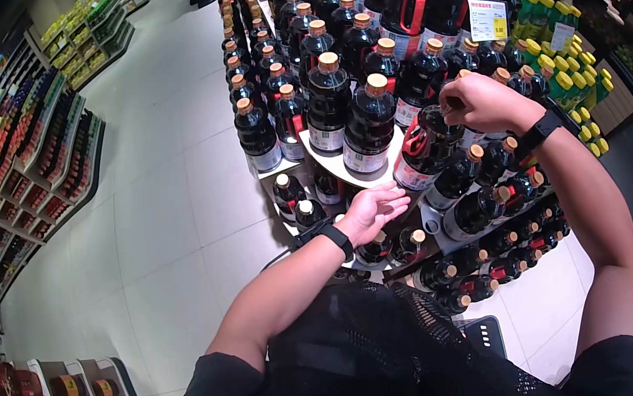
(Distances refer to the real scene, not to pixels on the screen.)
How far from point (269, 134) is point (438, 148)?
17.95 inches

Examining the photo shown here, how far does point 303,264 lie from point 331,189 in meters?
0.424

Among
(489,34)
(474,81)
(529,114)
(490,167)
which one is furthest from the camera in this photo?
(490,167)

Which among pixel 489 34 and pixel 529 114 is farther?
pixel 489 34

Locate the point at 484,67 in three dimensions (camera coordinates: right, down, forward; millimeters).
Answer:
(394, -336, 510)

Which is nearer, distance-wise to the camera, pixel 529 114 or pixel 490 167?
pixel 529 114

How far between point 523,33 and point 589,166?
669 millimetres

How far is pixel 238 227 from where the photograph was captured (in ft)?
5.453

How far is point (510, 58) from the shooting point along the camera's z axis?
507 mm

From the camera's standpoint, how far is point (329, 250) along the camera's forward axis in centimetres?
42.0

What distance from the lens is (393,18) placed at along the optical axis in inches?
18.02

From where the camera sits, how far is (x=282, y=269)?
0.387 m

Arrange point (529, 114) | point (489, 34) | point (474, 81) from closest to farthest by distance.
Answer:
1. point (529, 114)
2. point (474, 81)
3. point (489, 34)

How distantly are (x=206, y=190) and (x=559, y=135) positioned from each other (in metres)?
1.860

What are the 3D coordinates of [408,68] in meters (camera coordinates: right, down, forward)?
(0.192, -0.294, 0.525)

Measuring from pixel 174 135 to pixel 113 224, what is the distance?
36.10 inches

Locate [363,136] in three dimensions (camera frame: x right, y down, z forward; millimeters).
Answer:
(89, -121, 509)

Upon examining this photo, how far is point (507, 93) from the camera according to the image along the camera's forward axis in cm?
26.3

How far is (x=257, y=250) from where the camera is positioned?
1.579 meters

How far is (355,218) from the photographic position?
18.02 inches

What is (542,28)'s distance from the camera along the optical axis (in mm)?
497

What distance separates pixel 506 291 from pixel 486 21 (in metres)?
1.550

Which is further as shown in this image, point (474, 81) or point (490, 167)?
point (490, 167)
